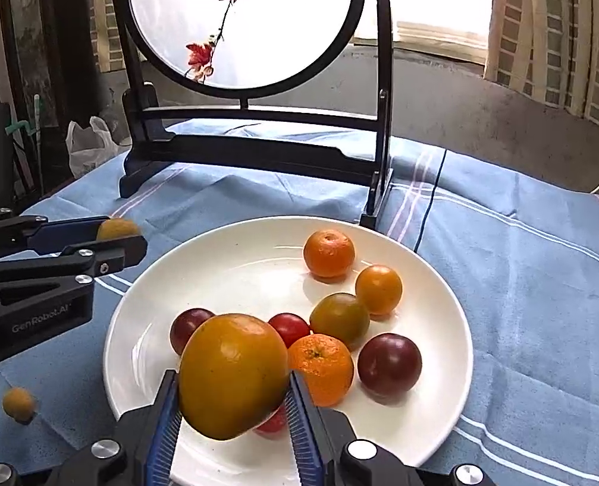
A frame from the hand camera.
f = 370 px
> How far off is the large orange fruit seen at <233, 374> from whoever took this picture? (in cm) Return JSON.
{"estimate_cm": 10}
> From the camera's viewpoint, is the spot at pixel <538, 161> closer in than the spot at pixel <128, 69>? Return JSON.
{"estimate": false}
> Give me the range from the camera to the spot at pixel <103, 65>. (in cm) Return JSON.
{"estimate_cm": 98}
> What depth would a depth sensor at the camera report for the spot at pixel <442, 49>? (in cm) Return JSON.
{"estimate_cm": 86}
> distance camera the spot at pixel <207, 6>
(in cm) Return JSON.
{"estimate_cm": 36}
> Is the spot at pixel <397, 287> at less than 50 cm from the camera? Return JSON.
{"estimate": true}
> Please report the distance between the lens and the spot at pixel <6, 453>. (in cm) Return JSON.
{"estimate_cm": 16}
